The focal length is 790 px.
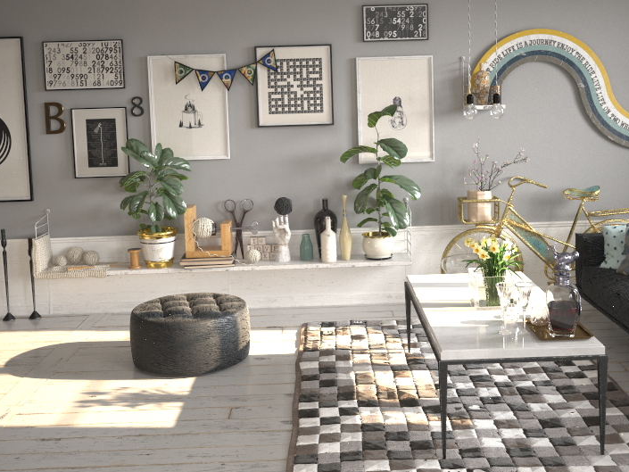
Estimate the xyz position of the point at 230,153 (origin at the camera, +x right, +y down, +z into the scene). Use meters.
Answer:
(-0.64, -0.63, 6.00)

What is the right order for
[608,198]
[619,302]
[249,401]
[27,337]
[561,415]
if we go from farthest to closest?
[608,198] > [27,337] > [619,302] > [249,401] > [561,415]

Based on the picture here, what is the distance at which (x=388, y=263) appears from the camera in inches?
229

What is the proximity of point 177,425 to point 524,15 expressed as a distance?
3.86 metres

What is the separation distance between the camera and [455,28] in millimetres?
5811

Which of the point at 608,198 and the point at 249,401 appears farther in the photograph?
the point at 608,198

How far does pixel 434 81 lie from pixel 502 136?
2.21 ft

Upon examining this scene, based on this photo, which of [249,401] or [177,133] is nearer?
[249,401]

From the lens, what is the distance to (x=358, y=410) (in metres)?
4.09

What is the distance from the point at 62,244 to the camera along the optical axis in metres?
6.14

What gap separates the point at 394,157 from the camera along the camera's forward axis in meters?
5.58

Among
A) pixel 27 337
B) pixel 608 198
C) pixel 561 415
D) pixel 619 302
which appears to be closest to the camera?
pixel 561 415

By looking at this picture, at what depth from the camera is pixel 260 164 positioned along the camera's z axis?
6.01 metres

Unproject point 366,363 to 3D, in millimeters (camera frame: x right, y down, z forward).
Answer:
(309, 752, 4759)

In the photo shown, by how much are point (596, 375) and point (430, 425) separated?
3.79 feet

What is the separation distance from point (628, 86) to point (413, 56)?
1.66 metres

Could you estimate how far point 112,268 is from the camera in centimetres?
594

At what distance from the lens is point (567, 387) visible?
14.1 ft

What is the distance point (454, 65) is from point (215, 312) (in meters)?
2.63

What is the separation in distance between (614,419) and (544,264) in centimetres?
239

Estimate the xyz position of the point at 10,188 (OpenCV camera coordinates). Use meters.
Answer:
(-2.30, -0.36, 6.04)

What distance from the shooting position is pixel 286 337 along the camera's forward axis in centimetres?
540
